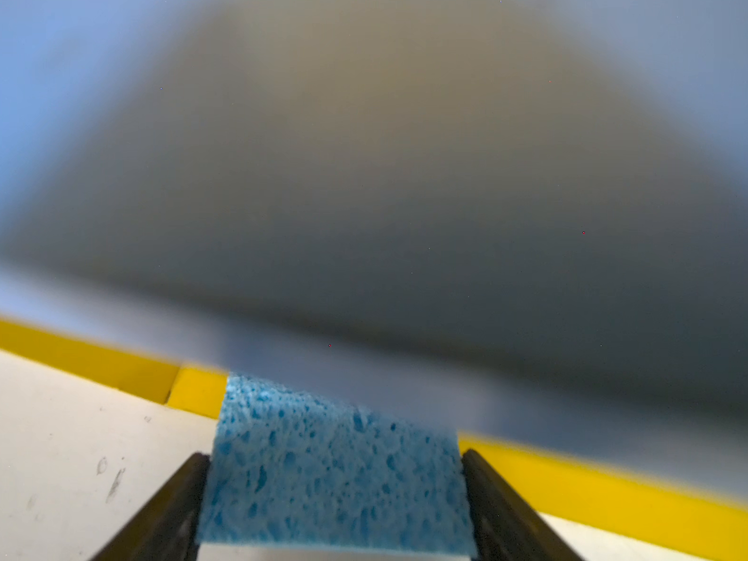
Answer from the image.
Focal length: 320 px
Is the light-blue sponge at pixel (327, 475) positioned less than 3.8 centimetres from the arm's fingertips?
Yes.
